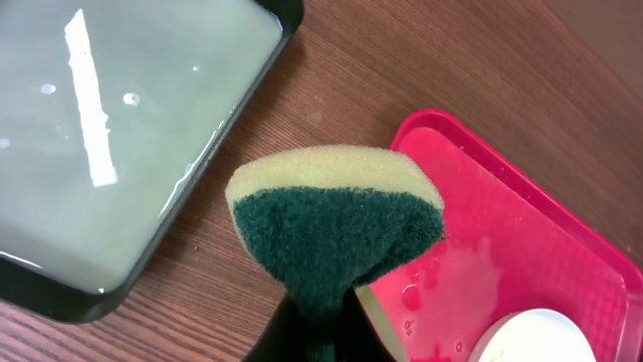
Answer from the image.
point (139,117)/point (263,108) closer to camera:
point (139,117)
point (108,252) or point (373,78) nearer camera:
point (108,252)
depth of point (49,225):
0.211 metres
point-to-point distance point (76,82)–point (155,23):
0.071 metres
camera depth of point (155,23):
0.246 metres
